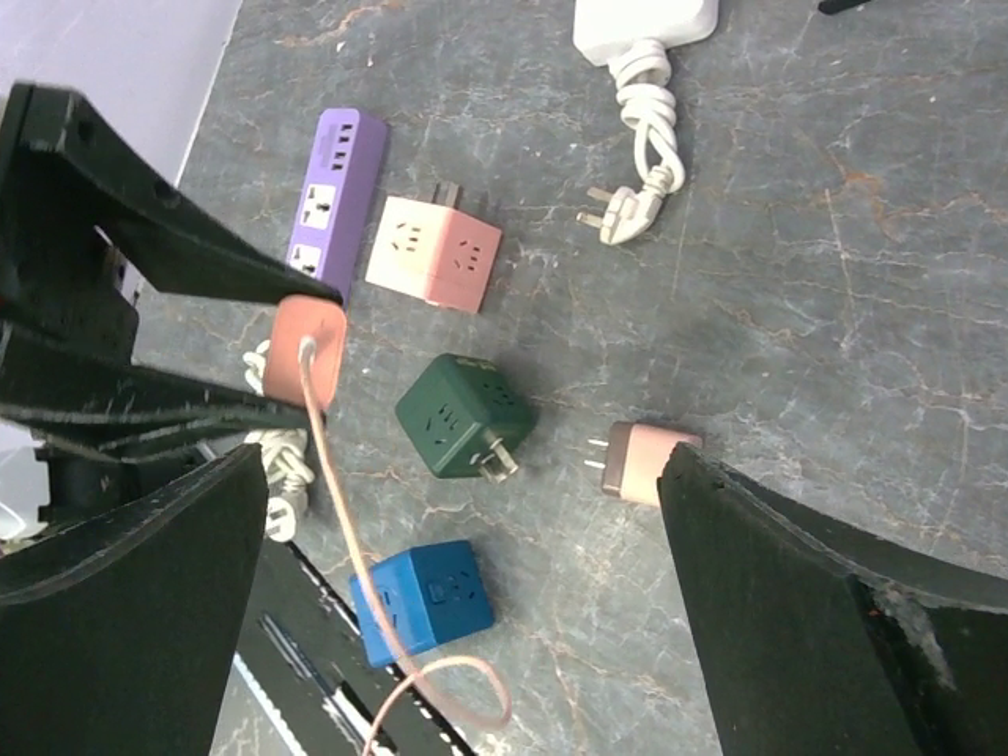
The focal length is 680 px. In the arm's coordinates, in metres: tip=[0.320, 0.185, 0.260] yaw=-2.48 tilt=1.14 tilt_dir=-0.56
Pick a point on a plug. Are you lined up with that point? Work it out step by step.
Plug: at (638, 448)
Spot straight below the gripper: (757, 467)
Error right in the picture ≈ -0.053 m
Error up in the picture ≈ 0.011 m
Picture right, in the arm's axes = (cos(yaw), sin(yaw)) = (cos(-2.48), sin(-2.48)) = (-0.789, -0.614)
Picture up, in the arm's axes = (-sin(yaw), cos(yaw)) = (0.614, -0.789)
Move = error right × picture right + error up × picture up = -0.053 × (-0.789, -0.614) + 0.011 × (0.614, -0.789) = (0.049, 0.024) m
New position = tip + move = (0.320, 0.185) + (0.049, 0.024) = (0.369, 0.209) m
Length of the move = √(0.049² + 0.024²) = 0.055 m
Lined up (within 0.02 m)? 0.055 ≥ 0.02, so no
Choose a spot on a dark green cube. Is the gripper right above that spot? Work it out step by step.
Dark green cube: at (462, 410)
Spot straight below the gripper: (757, 467)
Error right in the picture ≈ -0.149 m
Error up in the picture ≈ 0.033 m
Picture right, in the arm's axes = (cos(yaw), sin(yaw)) = (cos(-2.48), sin(-2.48)) = (-0.789, -0.614)
Picture up, in the arm's axes = (-sin(yaw), cos(yaw)) = (0.614, -0.789)
Move = error right × picture right + error up × picture up = -0.149 × (-0.789, -0.614) + 0.033 × (0.614, -0.789) = (0.138, 0.065) m
New position = tip + move = (0.320, 0.185) + (0.138, 0.065) = (0.458, 0.250) m
Length of the move = √(0.138² + 0.065²) = 0.153 m
Lined up (within 0.02 m)? 0.153 ≥ 0.02, so no
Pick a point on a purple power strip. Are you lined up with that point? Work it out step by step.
Purple power strip: at (350, 133)
Spot straight below the gripper: (757, 467)
Error right in the picture ≈ -0.274 m
Error up in the picture ≈ 0.255 m
Picture right, in the arm's axes = (cos(yaw), sin(yaw)) = (cos(-2.48), sin(-2.48)) = (-0.789, -0.614)
Picture up, in the arm's axes = (-sin(yaw), cos(yaw)) = (0.614, -0.789)
Move = error right × picture right + error up × picture up = -0.274 × (-0.789, -0.614) + 0.255 × (0.614, -0.789) = (0.373, -0.033) m
New position = tip + move = (0.320, 0.185) + (0.373, -0.033) = (0.693, 0.152) m
Length of the move = √(0.373² + (-0.033)²) = 0.374 m
Lined up (within 0.02 m)? 0.374 ≥ 0.02, so no
